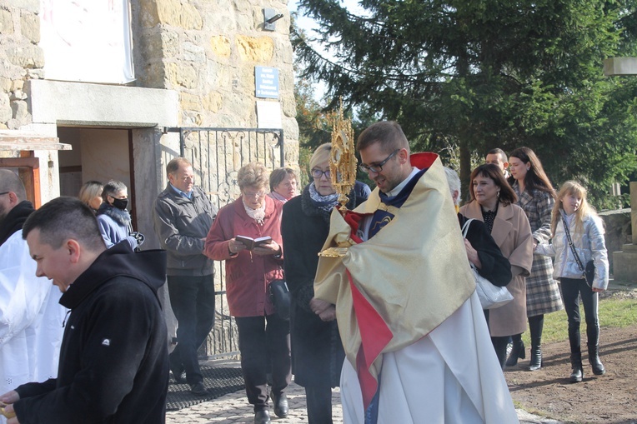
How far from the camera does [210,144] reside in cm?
821

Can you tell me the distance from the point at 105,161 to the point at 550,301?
523 cm

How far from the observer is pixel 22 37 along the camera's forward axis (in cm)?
664

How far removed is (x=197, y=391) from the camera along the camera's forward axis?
20.8 feet

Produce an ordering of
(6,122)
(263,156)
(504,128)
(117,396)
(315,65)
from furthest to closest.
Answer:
1. (315,65)
2. (504,128)
3. (263,156)
4. (6,122)
5. (117,396)

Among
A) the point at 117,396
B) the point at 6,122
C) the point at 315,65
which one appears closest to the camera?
the point at 117,396

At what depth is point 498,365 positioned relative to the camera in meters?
3.14

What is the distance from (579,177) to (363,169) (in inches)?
445

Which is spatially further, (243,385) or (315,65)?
(315,65)

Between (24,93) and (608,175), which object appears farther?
(608,175)

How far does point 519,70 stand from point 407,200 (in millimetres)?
11805

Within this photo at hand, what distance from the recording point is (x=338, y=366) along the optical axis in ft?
14.2

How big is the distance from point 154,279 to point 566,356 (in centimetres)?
575

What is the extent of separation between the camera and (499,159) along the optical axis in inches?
290

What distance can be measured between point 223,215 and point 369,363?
310 cm

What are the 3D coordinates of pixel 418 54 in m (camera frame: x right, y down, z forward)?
(2.03, -3.21, 15.02)

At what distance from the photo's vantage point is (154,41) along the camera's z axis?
7.77 meters

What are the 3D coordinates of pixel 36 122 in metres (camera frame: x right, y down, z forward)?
(-2.61, -0.82, 6.81)

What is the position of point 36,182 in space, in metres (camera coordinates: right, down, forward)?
(-2.20, -0.23, 5.74)

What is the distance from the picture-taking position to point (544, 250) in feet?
21.3

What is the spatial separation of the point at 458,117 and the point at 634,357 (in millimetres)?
6687

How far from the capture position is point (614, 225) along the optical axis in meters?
13.5

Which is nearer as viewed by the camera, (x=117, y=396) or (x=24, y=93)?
(x=117, y=396)
